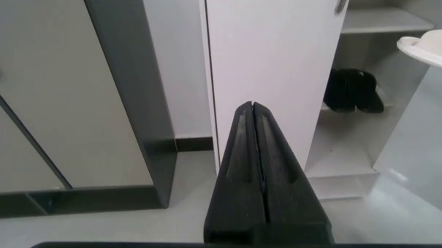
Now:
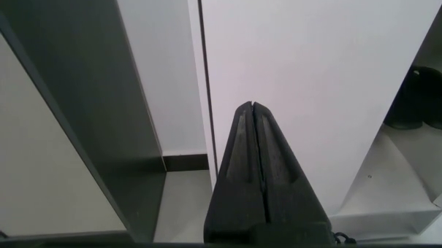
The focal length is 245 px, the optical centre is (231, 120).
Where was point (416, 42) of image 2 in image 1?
[331, 58]
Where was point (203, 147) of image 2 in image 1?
[209, 131]
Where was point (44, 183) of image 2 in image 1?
[107, 146]
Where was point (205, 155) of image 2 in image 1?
[210, 138]
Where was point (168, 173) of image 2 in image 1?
[179, 153]
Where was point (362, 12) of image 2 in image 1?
[297, 43]
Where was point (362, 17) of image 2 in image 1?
[298, 45]
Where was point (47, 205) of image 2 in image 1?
[104, 163]
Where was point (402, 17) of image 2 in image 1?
[320, 45]
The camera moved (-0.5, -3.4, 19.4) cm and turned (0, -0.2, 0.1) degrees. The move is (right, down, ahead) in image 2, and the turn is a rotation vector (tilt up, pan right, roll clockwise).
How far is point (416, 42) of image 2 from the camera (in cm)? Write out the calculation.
Same point in image 1: (331, 58)
Lens distortion: small
Without the rotation = (331, 58) rotated by (0, 0.2, -0.1) degrees = (332, 58)
Parallax in x = 332 - 416 = -84 px
Pixels from centre = 332 - 231 = 101 px
Depth = (focal length * move right - pixels from centre * move ahead) / parallax = (245 * (-0.5) - 101 * 19.4) / (-84) = (-122.5 - 1959.4) / (-84) = -2081.9 / (-84) = 24.8 cm
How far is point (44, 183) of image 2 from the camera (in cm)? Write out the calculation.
Same point in image 1: (107, 146)
Lens distortion: small
Without the rotation = (107, 146) rotated by (0, 0.2, -0.1) degrees = (108, 146)
Parallax in x = 108 - 44 = 64 px
Pixels from centre = 108 - 231 = -123 px
Depth = (focal length * move right - pixels from centre * move ahead) / parallax = (245 * (-0.5) - (-123) * 19.4) / 64 = (-122.5 - (-2386.2)) / 64 = 2263.7 / 64 = 35.4 cm
